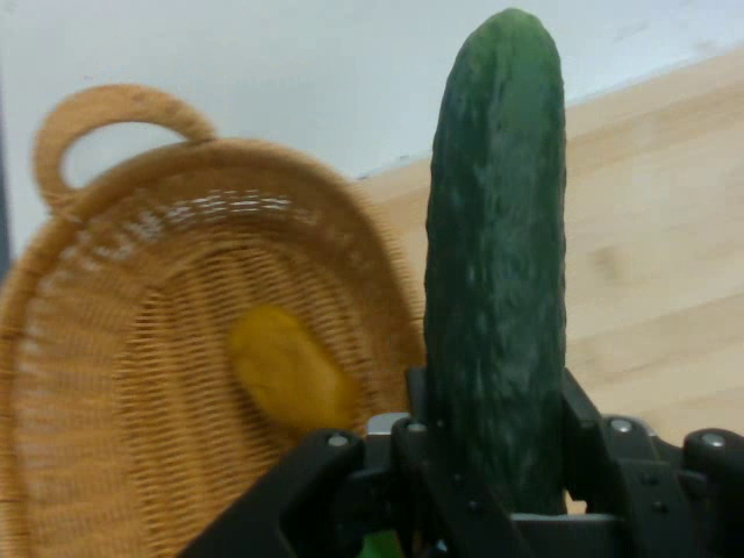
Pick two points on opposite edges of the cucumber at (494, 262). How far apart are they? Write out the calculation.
Real size ≈ 3.0 cm
Opposite edges: (427, 262), (564, 262)
Size in pixels = 564 - 427 = 137 px
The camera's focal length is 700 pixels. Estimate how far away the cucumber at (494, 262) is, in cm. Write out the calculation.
Distance from the camera = focal length · real size / size in pixels = 700 · 3.0 / 137 = 15.3 cm
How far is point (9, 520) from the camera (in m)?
0.393
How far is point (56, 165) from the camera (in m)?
0.412
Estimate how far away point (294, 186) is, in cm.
43.1
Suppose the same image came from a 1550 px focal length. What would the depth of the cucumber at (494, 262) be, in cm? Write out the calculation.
Distance from the camera = focal length · real size / size in pixels = 1550 · 3.0 / 137 = 33.9 cm
